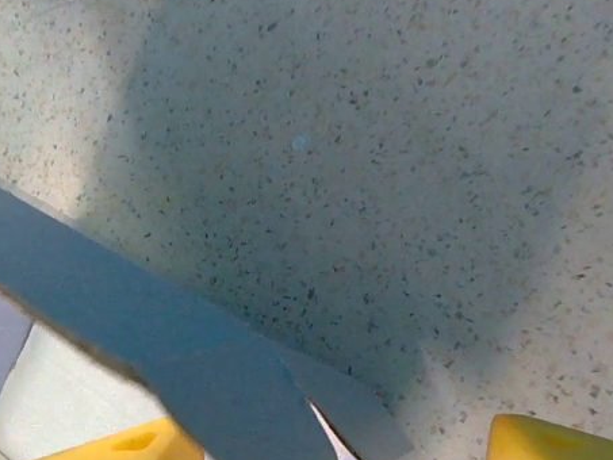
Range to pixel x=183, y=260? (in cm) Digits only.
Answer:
27.2
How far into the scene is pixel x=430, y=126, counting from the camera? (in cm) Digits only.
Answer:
23.4
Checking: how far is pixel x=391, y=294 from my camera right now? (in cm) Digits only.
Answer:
23.1
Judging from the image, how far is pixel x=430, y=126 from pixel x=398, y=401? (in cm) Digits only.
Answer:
12.1
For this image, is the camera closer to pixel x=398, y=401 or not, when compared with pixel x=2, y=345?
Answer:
yep
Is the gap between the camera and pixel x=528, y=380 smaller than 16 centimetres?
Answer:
nope
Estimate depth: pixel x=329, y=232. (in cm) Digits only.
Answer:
24.6
